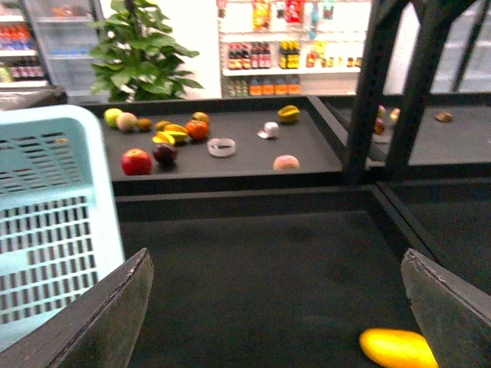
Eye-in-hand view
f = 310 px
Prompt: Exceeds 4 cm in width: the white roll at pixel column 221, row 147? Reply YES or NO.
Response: YES

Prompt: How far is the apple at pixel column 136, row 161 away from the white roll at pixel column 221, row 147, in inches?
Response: 12 in

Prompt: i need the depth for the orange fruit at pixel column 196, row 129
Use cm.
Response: 121 cm

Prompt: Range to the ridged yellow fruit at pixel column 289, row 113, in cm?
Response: 133 cm

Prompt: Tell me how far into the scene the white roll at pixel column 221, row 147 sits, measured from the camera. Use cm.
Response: 115 cm

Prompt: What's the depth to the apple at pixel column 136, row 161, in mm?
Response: 983 mm

